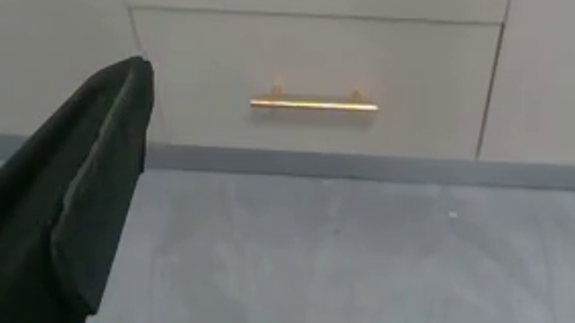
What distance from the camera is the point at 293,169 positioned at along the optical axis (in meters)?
0.985

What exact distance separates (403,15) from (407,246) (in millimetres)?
331

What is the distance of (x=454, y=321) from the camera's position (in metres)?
0.836

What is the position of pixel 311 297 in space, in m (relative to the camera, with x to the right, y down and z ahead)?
(0.034, 0.172, 0.875)

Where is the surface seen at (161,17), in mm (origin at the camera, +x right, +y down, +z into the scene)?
(-142, -166, 766)

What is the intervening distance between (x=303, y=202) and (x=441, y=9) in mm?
364

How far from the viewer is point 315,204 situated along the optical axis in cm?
95.6

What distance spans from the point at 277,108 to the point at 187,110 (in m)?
0.122

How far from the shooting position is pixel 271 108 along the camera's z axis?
0.859 meters

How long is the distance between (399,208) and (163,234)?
0.328 meters

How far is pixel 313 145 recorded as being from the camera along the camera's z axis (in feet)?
3.003

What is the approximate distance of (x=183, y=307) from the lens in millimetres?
889

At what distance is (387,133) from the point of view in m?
0.883

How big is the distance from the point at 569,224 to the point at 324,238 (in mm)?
338

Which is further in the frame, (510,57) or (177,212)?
(177,212)

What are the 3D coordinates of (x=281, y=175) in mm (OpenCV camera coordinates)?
(-7, 19, 994)

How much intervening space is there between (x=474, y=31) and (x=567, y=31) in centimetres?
10.7

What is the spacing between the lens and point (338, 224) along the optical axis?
93.4 cm

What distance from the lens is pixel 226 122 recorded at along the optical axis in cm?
90.1
